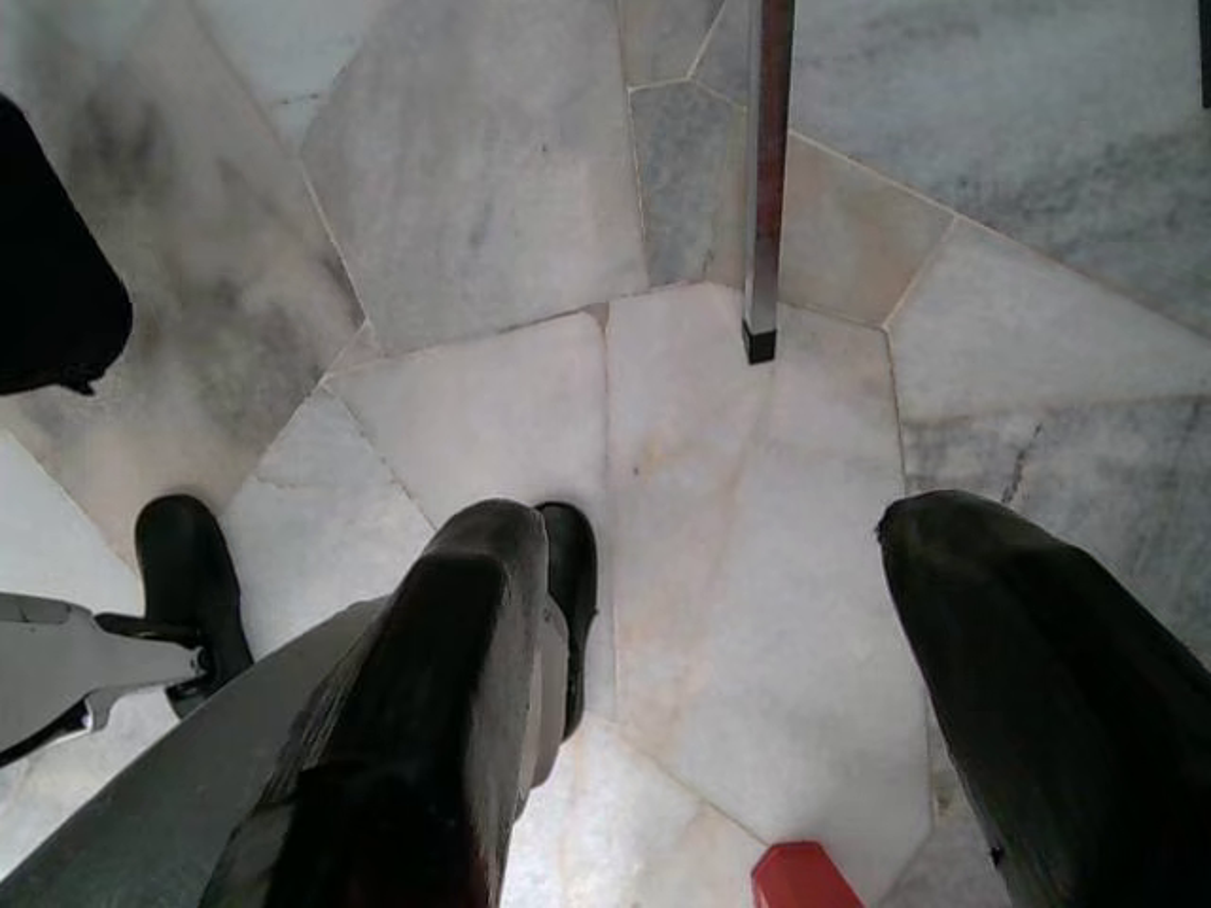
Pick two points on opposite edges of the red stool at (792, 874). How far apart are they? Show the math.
True size ≈ 7.2 cm
Edge pixels: (752, 874), (841, 874)
Apparent size = 841 − 752 = 89 px
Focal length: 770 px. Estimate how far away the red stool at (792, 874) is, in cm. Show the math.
Depth = focal length × true size / apparent size = 770 × 7.2 / 89 = 62.3 cm
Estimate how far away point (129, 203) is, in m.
0.654
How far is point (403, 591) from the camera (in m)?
0.073
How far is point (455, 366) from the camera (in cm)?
65.2
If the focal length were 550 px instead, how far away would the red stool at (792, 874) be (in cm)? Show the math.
Depth = focal length × true size / apparent size = 550 × 7.2 / 89 = 44.5 cm
